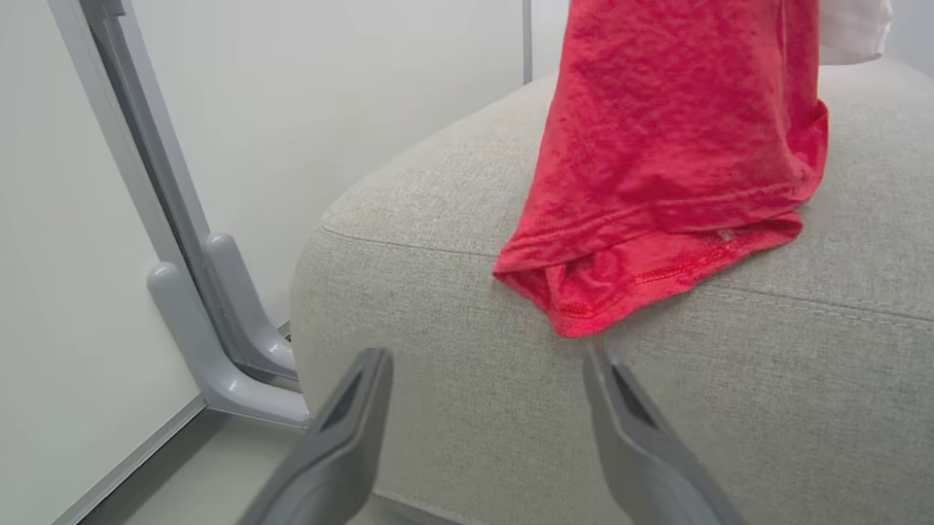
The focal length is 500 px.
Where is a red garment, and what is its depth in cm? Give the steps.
Position in the image: (681, 158)
Edge pixels: (550, 112), (814, 188)
Size in the image = sqrt((814 - 550)**2 + (188 - 112)**2) = 275 px
True size ~ 14.2 cm
Depth = focal length * true size / size in the image = 500 * 14.2 / 275 = 25.8 cm
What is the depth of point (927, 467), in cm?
21.8
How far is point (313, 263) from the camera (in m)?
0.353
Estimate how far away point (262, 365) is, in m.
0.653
